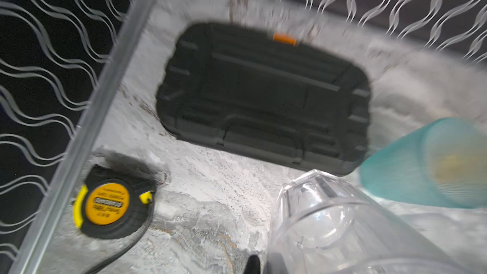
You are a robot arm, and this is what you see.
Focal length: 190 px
Query: What's the actual width across the black case at <262, 95>?
(A) 5.5 inches (B) 19.3 inches (C) 12.7 inches (D) 8.4 inches
Result: A
Query: How long is the black case at <262, 95> physically?
(A) 9.4 inches (B) 2.7 inches (C) 4.1 inches (D) 6.2 inches
Result: A
Query: Depth reading at the black case at <262, 95>?
(A) 4.1 inches (B) 0.9 inches (C) 2.0 inches (D) 8.6 inches
Result: D
